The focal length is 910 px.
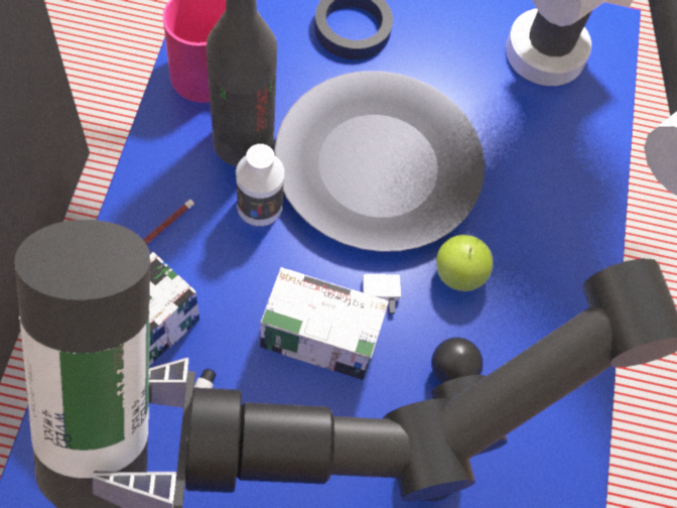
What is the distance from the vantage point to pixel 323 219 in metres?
1.077

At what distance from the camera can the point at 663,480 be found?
177.2cm

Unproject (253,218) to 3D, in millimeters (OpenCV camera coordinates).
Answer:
(-100, -42, 1069)

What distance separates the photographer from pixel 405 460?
0.621m

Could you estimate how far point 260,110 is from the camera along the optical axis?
1.021 metres

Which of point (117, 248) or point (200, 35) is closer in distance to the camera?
point (117, 248)

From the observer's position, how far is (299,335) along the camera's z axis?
948 mm

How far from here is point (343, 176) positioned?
1.120 metres

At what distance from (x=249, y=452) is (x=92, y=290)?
167mm

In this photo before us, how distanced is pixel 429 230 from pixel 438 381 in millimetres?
187

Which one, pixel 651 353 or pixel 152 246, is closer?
pixel 651 353

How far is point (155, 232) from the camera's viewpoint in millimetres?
1061

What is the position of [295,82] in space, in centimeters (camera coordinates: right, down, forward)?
(-5.6, -22.3, 118.1)

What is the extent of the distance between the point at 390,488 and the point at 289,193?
36.0 centimetres

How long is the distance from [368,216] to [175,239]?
9.09 inches

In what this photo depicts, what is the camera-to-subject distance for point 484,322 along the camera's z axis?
3.459 feet
